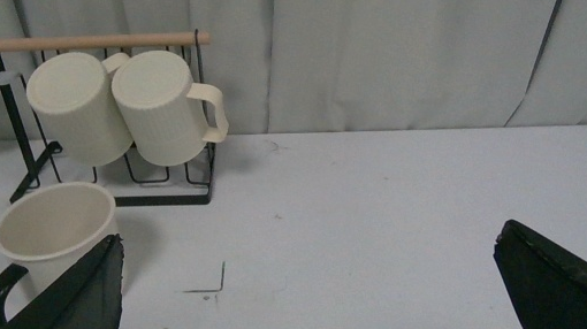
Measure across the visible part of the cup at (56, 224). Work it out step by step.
Real size ≈ 9.2 cm
Edge pixels: (10, 261), (104, 188)
Size in pixels = sqrt((104 - 10)^2 + (261 - 188)^2) = 119 px
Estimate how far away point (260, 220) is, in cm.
49.2
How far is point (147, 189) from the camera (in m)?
0.536
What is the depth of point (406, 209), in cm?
50.1
